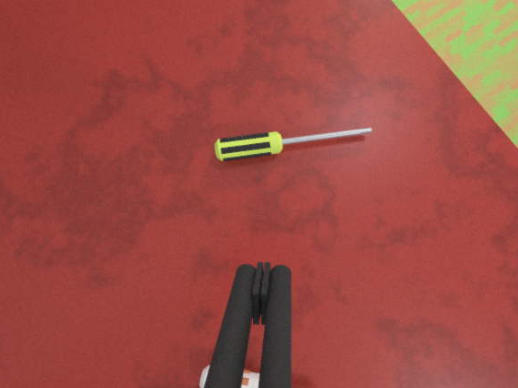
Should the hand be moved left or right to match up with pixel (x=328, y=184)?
right
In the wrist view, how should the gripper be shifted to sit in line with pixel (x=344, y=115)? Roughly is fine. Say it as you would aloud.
right fifty-nine millimetres, up forty-five millimetres
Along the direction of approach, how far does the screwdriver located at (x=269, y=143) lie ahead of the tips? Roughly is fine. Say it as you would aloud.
one hundred twenty-eight millimetres
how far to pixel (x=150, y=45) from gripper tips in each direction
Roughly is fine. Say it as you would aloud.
left one hundred eighteen millimetres, up one hundred five millimetres, forward one hundred eighty-five millimetres
